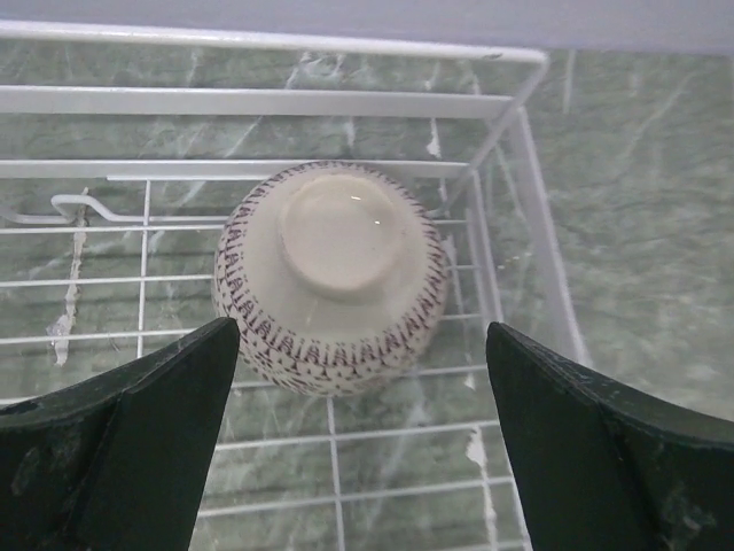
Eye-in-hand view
Of the patterned bowl @ (333, 276) and the surface at (639, 320), which sits deeper in the scene? Return JSON.
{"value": "surface at (639, 320)"}
What depth does the camera see the surface at (692, 57) at? Measure in mm. Return JSON.
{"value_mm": 366}
Does the gap between the lens and the surface at (395, 232) exceed 100 mm? Return JSON.
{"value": true}
Guess how far the surface at (703, 245) is from the lens. Measure in mm. Return JSON.
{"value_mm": 313}
